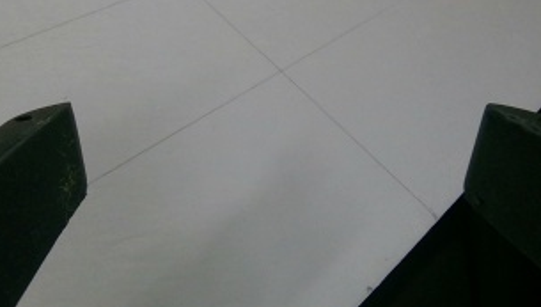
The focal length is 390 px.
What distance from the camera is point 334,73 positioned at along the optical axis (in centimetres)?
21.9

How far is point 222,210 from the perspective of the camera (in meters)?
0.164

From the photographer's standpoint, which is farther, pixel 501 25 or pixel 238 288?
pixel 501 25

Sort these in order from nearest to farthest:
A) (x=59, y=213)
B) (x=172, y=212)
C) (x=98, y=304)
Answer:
(x=59, y=213), (x=98, y=304), (x=172, y=212)

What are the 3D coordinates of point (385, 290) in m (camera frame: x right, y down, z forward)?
(0.048, 0.057, 0.163)

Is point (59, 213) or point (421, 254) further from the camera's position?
point (421, 254)

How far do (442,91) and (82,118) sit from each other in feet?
0.640

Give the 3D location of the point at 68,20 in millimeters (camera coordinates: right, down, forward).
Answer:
(-111, -73, 203)

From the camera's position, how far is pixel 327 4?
24.9 centimetres

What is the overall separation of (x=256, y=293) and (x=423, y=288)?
73 mm

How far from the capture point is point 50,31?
7.75 inches

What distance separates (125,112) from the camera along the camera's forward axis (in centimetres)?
18.0

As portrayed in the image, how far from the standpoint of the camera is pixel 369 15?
251 mm

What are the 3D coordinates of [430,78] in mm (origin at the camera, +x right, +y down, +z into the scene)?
(93, -44, 231)

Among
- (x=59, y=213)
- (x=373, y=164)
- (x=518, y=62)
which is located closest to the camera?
(x=59, y=213)

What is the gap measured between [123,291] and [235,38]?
145 millimetres

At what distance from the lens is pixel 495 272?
0.589ft

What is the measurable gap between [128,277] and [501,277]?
0.162 meters

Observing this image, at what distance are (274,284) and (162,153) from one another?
0.246 feet

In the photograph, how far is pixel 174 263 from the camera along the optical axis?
5.87 inches

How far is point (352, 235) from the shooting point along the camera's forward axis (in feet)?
0.557

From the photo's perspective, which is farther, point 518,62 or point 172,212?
point 518,62

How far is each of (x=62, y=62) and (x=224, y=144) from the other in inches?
3.66
